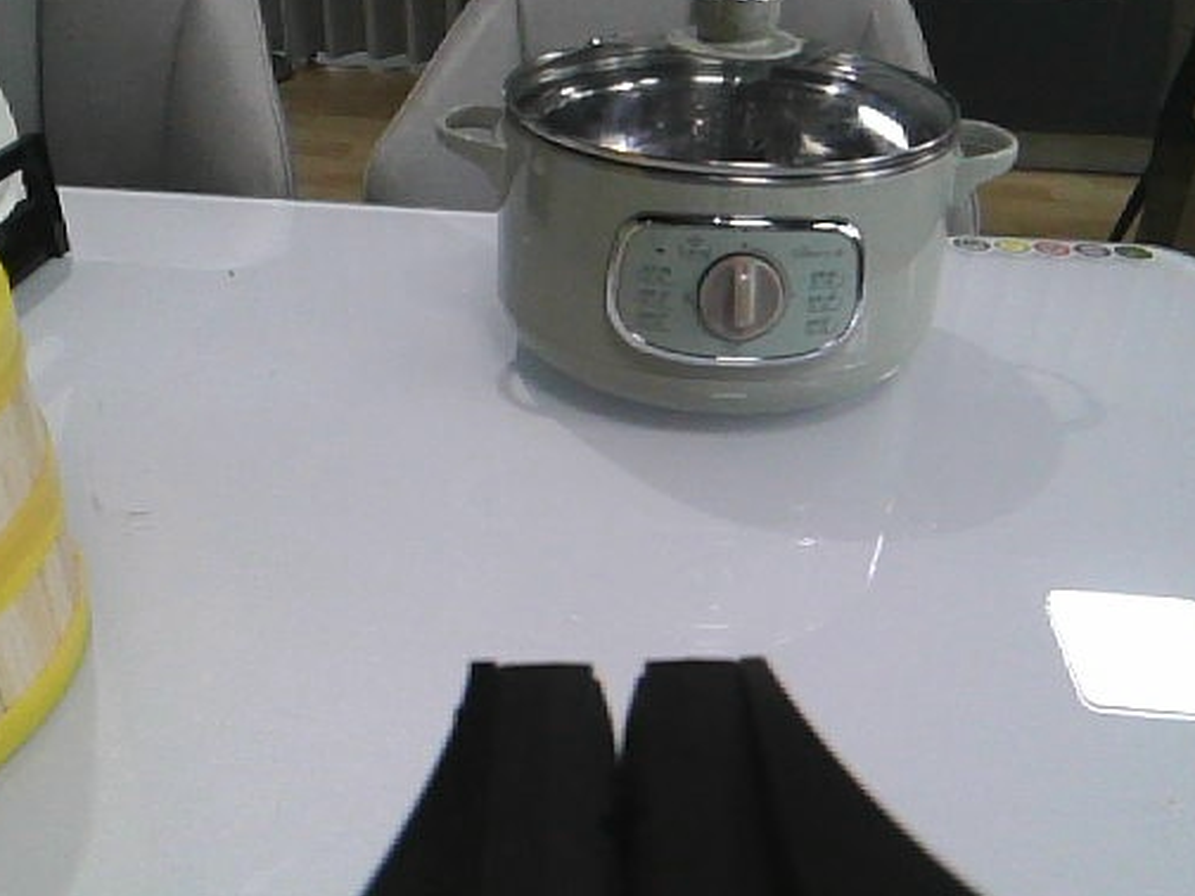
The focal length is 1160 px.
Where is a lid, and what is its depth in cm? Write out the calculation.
Position in the image: (748, 103)
Edge pixels: (555, 54), (957, 112)
Size in pixels = sqrt((957 - 555)^2 + (112 - 54)^2) = 406 px
Actual size: about 22.1 cm
Depth = focal length * actual size / size in pixels = 1160 * 22.1 / 406 = 63.1 cm
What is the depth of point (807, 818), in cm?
8.4
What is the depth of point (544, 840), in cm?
8.4
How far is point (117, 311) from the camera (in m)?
0.695
